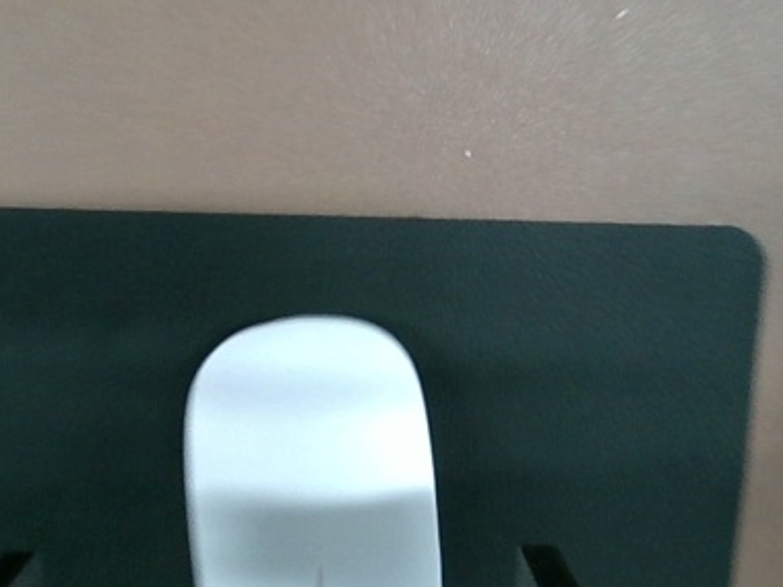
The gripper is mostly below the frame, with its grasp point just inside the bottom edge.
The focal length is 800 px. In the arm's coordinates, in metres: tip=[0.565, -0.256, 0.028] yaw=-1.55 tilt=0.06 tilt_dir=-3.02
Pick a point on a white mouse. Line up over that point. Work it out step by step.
White mouse: pixel (312, 515)
Going straight down, the gripper lands at: (290, 509)
Gap right in the image: about 0.006 m
Gap up in the image: about -0.002 m
Image right, in the arm's axes = (cos(yaw), sin(yaw)) = (cos(-1.55), sin(-1.55)) = (0.021, -1.000)
Image up, in the arm's axes = (-sin(yaw), cos(yaw)) = (1.000, 0.021)
Move = gap right * image right + gap up * image up = 0.006 * (0.021, -1.000) + (-0.002) * (1.000, 0.021) = (-0.002, -0.006) m
New position = tip + move = (0.565, -0.256) + (-0.002, -0.006) = (0.563, -0.262) m
Length of the move = sqrt((-0.002)^2 + (-0.006)^2) = 0.006 m
Lined up before the move (within 0.02 m)? 0.006 < 0.02, so yes
